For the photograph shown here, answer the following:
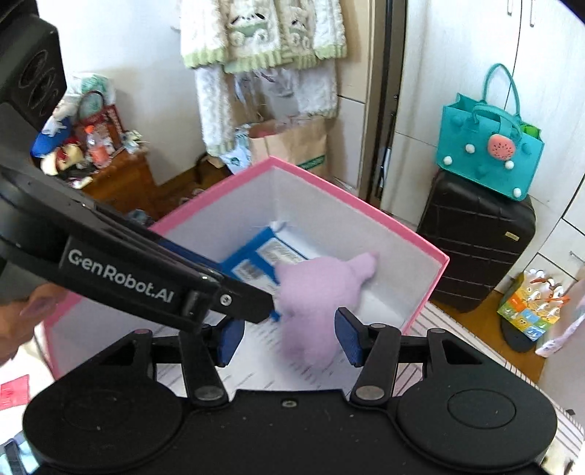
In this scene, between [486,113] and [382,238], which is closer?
[382,238]

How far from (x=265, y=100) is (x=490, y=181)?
110.4 centimetres

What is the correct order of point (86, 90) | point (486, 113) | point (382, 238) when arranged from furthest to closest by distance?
point (86, 90) > point (486, 113) > point (382, 238)

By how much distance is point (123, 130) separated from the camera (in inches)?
37.55

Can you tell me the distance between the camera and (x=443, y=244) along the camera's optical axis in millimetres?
736

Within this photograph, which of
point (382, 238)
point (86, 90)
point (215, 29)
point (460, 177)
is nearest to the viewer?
point (382, 238)

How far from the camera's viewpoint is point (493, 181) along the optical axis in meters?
0.55

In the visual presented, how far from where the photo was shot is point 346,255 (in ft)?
0.89

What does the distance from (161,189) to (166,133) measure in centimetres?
30.2

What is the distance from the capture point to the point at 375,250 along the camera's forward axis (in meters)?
0.23

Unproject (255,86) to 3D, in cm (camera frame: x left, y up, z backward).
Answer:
(16.6, 82.6, -116.2)

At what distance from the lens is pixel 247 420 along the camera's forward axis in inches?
2.03

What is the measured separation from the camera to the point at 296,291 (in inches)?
9.44

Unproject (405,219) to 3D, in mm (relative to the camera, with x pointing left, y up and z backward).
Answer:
(-480, 141, -1047)

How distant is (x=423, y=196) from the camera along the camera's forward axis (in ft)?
3.00

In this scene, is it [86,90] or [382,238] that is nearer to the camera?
[382,238]

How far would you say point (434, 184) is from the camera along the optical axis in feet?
2.19

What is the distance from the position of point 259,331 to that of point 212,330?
6.09 inches

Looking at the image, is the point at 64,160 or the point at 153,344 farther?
the point at 64,160

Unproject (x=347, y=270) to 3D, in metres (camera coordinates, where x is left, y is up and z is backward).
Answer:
(-0.051, -0.015, -0.235)

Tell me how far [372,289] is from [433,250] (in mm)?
94

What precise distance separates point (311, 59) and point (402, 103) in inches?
13.33

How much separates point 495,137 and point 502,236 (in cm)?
27.5
